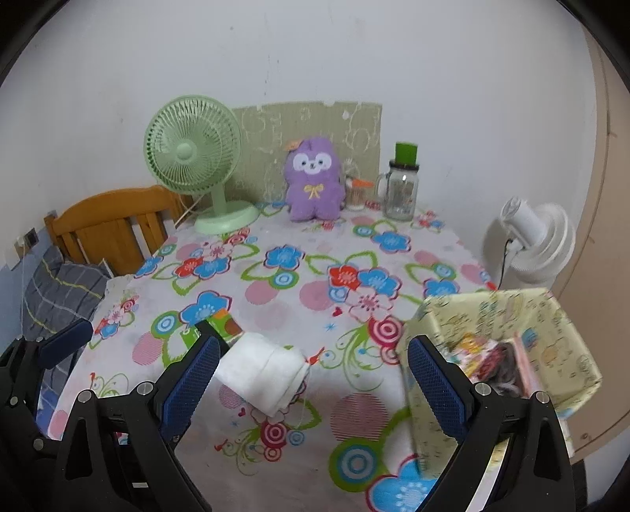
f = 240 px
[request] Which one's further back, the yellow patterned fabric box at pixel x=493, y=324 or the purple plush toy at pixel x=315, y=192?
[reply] The purple plush toy
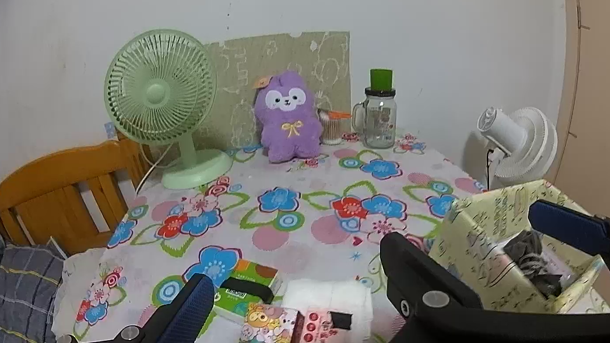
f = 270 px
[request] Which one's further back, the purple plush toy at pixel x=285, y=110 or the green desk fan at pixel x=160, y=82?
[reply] The purple plush toy
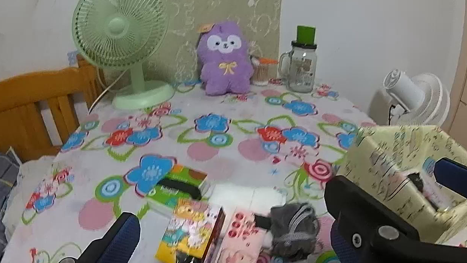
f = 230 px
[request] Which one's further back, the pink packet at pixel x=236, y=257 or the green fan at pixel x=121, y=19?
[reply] The green fan
